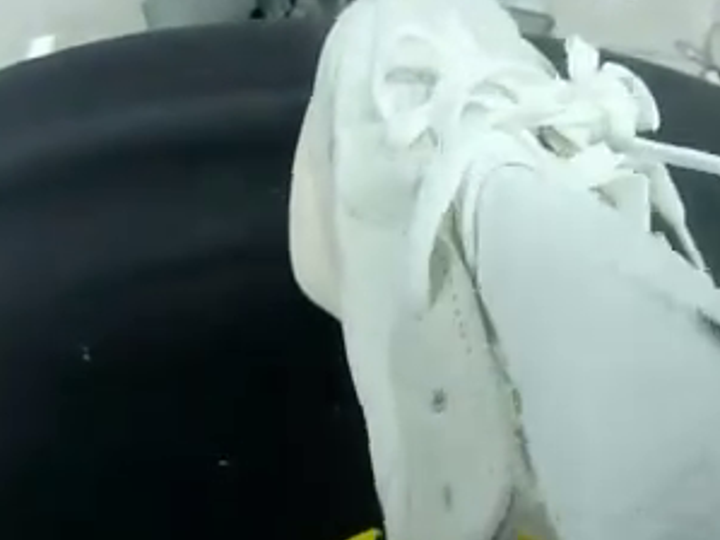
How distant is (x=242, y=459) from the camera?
0.158 m

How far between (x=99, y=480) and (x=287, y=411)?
74 millimetres

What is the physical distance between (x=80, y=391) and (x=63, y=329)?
2.5cm

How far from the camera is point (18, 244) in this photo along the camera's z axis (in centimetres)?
17.6

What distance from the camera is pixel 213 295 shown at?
17.5 centimetres

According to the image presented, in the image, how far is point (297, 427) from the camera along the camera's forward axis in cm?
16.3

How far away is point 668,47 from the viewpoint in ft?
4.430

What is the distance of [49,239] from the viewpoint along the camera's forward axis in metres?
0.177

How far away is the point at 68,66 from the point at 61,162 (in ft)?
0.190

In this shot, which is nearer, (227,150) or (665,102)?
(227,150)

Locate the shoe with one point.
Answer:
[562, 355]

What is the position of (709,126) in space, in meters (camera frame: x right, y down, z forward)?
(0.191, -0.090, 0.232)

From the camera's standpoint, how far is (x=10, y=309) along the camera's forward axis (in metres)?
0.167

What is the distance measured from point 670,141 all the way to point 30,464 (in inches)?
12.63

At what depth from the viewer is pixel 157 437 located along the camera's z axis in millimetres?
157

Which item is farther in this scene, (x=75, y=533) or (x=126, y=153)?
(x=126, y=153)

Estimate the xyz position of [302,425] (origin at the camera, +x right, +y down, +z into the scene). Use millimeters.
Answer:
(-20, 51, 163)

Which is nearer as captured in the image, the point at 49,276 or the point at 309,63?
the point at 49,276
